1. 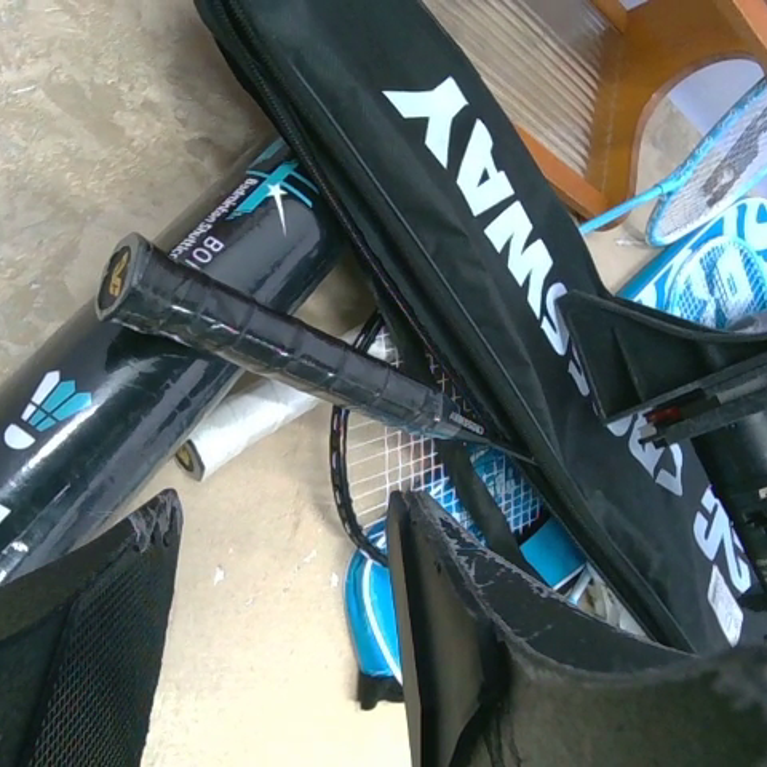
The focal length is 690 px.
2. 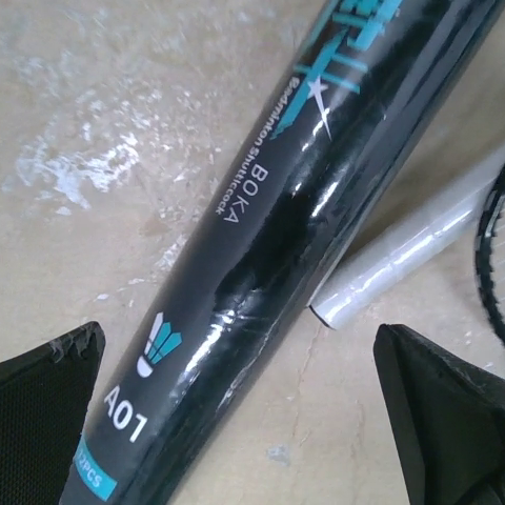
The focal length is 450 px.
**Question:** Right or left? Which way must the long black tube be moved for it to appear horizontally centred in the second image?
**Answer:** left

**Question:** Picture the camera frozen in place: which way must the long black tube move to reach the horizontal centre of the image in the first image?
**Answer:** right

